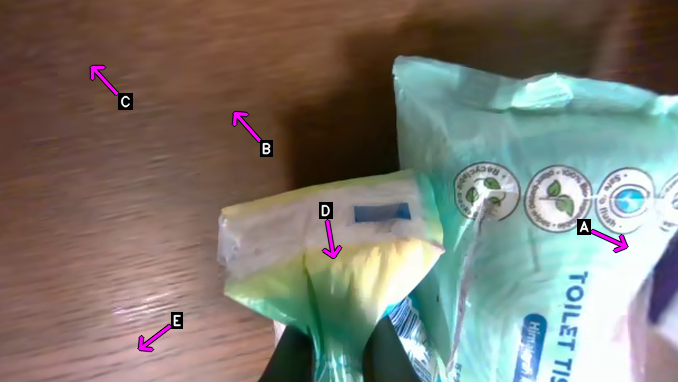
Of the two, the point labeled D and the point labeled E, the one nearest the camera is the point labeled D.
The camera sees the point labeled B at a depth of 101 mm.
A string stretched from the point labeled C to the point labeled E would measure 101 mm.
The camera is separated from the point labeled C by 94 mm.
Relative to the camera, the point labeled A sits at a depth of 78 mm.
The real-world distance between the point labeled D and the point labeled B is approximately 53 mm.
